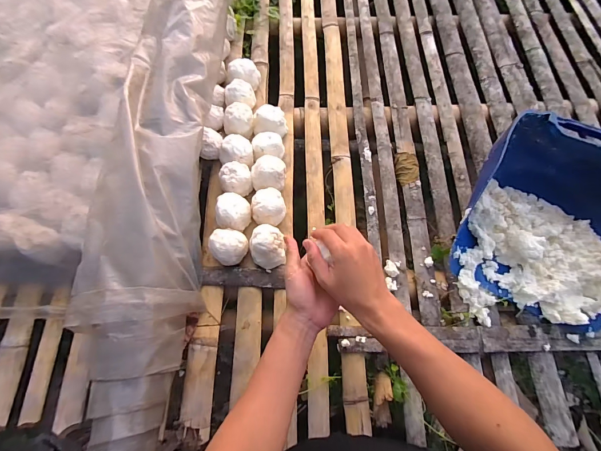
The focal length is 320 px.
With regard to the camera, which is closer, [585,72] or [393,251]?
[393,251]

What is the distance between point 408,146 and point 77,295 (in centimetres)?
71.2

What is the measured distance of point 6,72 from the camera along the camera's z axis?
2.501 feet

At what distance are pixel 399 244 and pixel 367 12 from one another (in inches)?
28.60

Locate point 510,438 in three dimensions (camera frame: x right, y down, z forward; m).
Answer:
(0.213, 0.216, 0.328)

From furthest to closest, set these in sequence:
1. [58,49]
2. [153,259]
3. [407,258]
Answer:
[58,49] → [407,258] → [153,259]

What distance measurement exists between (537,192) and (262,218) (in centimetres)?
58.3

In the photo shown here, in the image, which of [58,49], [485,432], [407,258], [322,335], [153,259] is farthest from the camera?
[58,49]

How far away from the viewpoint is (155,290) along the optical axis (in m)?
0.514

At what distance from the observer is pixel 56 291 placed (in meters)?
0.632

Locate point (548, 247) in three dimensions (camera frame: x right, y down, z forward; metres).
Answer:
(0.463, 0.041, 0.601)

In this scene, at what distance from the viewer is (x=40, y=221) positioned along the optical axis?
0.617 meters

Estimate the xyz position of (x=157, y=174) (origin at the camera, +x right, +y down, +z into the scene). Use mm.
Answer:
(-255, -92, 582)

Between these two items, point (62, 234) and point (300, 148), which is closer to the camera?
point (62, 234)

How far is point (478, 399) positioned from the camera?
351mm

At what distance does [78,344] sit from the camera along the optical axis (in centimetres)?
57.3

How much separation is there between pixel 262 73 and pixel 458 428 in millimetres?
837

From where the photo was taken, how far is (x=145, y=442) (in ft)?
1.529

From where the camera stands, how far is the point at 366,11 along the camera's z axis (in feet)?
3.126

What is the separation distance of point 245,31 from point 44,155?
598 millimetres

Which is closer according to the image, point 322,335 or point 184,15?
point 322,335

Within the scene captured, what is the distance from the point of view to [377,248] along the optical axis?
25.82 inches

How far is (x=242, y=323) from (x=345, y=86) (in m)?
0.628
